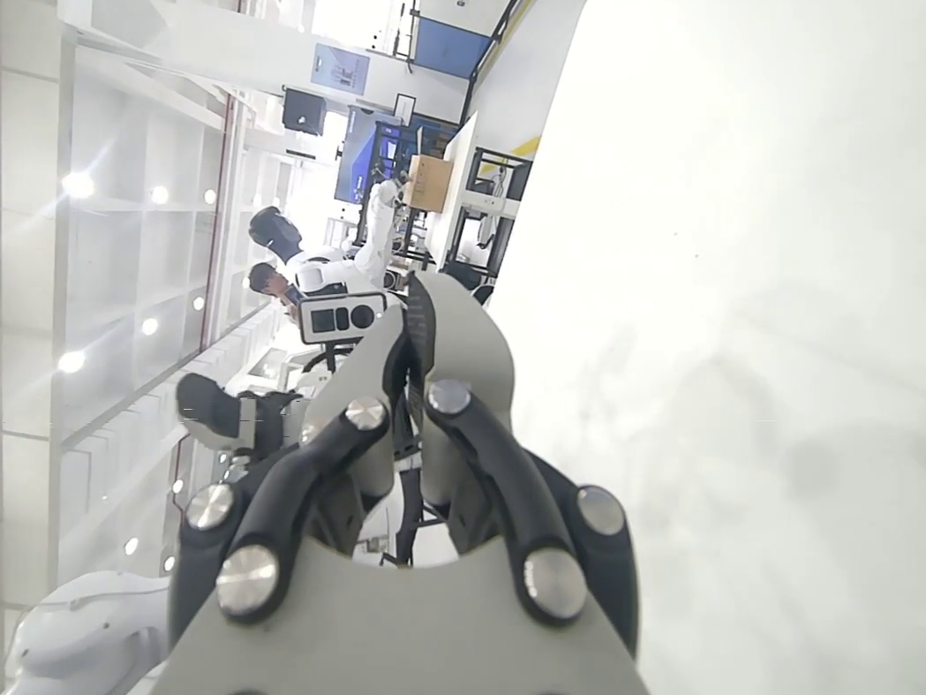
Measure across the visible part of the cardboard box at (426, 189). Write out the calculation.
True size ≈ 23.4 cm
Opposite edges: (422, 210), (433, 157)
Size in pixels = sqrt((433 - 422)^2 + (210 - 157)^2) = 54 px
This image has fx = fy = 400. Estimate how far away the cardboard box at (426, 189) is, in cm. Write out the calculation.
Distance from the camera = focal length * true size / size in pixels = 400 * 23.4 / 54 = 173.3 cm
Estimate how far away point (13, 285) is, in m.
2.705
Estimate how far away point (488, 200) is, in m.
1.518
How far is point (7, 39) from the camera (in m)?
2.394
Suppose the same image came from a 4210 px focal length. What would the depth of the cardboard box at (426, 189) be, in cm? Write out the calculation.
Distance from the camera = focal length * true size / size in pixels = 4210 * 23.4 / 54 = 1824.3 cm
